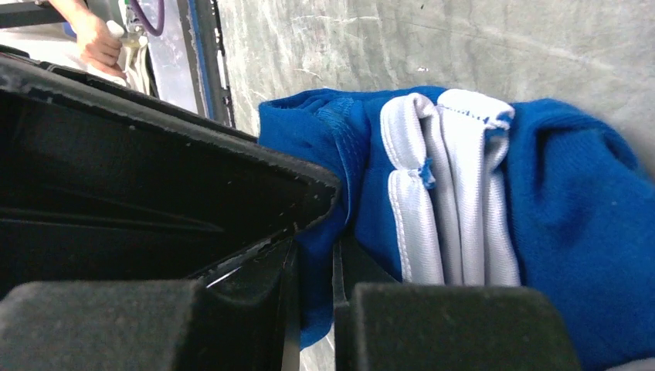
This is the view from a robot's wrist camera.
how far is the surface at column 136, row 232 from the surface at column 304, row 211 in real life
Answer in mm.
Approx. 42 millimeters
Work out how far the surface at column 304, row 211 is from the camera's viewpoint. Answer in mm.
Approx. 97 millimeters
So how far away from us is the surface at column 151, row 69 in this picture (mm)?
Approx. 903 millimeters
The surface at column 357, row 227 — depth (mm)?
Approx. 109 millimeters
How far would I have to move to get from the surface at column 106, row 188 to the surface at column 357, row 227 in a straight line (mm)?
Approx. 69 millimeters
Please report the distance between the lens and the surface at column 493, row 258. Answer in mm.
Approx. 74 millimeters
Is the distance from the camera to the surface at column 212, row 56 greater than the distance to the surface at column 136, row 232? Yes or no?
Yes
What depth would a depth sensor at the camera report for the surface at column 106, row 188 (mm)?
Approx. 72 millimeters
